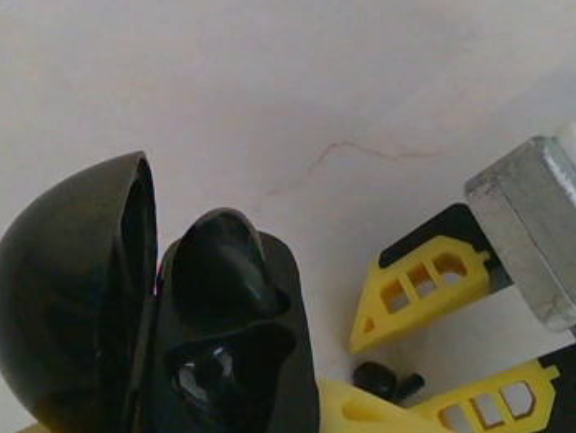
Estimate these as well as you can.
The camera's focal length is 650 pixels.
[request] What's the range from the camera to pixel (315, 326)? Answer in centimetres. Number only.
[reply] 25.2
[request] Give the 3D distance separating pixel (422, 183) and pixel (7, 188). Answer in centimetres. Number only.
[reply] 20.1
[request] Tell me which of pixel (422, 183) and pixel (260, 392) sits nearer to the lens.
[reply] pixel (260, 392)
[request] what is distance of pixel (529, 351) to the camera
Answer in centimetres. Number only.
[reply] 31.5
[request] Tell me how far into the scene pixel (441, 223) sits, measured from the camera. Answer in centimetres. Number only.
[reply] 23.0
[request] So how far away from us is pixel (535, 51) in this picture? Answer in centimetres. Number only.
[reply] 47.3
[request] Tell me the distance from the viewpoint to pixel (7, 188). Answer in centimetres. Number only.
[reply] 20.6
